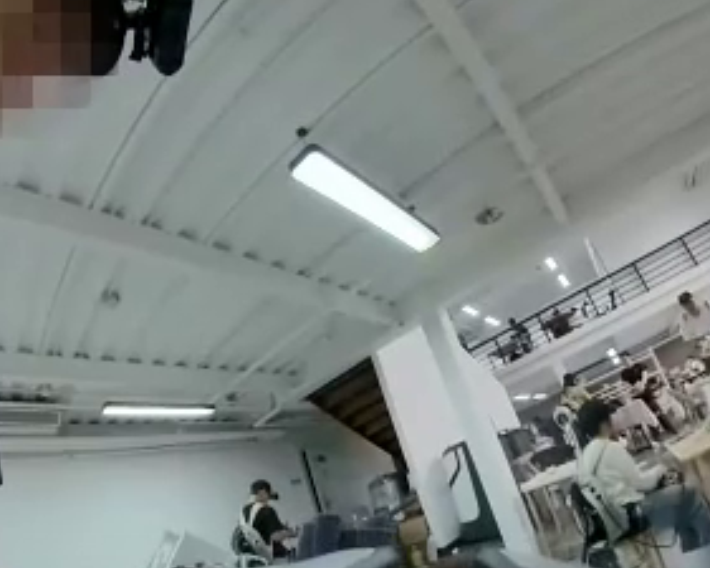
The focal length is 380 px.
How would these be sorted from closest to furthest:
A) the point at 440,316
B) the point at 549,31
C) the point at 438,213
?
the point at 549,31 < the point at 438,213 < the point at 440,316

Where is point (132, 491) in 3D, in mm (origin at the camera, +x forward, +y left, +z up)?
(3773, 2644, -2204)

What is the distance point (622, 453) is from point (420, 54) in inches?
92.28

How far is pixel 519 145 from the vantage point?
2255 mm

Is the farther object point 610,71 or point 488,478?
point 488,478

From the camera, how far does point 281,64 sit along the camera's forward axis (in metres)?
1.730

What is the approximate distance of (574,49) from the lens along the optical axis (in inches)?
73.98

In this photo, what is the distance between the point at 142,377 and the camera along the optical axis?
337.8cm

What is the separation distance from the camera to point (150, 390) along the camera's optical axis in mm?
3557

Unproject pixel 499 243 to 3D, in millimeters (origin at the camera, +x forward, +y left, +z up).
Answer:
(3323, -1285, 398)

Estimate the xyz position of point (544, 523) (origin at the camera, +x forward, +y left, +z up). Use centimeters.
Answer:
(268.6, -165.8, -213.7)

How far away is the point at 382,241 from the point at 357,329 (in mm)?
1328

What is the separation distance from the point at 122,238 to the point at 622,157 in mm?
3664

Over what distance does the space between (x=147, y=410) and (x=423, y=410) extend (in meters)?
2.752

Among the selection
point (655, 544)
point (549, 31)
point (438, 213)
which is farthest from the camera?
point (438, 213)

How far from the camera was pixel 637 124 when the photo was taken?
2443 mm

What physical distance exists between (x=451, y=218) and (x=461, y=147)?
2.319 feet

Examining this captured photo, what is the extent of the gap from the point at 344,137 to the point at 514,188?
4.744ft

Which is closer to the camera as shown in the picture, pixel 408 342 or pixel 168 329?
pixel 168 329

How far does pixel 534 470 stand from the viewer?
3.045 metres

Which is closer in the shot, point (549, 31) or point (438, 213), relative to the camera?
point (549, 31)

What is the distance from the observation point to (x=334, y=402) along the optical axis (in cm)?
482.7

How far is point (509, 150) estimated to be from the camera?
2491mm
